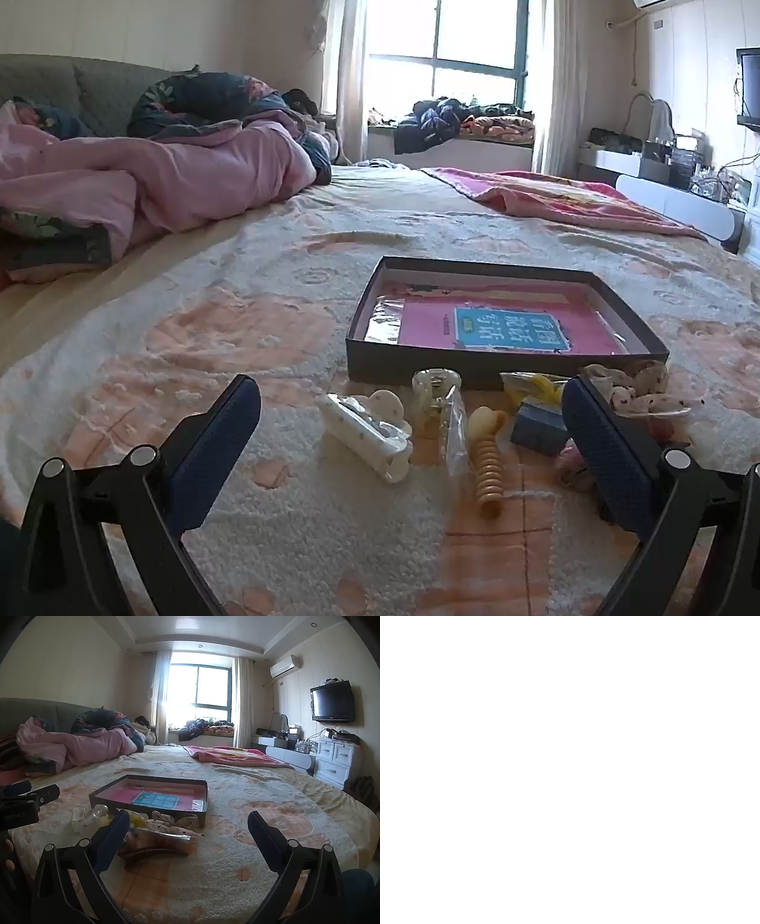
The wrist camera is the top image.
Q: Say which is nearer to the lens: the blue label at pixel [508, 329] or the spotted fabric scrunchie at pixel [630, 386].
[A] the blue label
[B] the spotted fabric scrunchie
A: [B] the spotted fabric scrunchie
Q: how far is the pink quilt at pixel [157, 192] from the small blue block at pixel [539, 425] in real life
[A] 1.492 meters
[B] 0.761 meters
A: [B] 0.761 meters
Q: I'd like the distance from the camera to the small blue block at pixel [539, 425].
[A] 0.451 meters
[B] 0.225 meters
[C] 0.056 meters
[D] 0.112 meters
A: [B] 0.225 meters
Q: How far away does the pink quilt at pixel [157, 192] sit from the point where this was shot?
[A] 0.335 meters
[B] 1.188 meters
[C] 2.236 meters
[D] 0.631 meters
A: [D] 0.631 meters
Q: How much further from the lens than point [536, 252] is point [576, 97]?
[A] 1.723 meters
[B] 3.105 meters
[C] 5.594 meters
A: [A] 1.723 meters
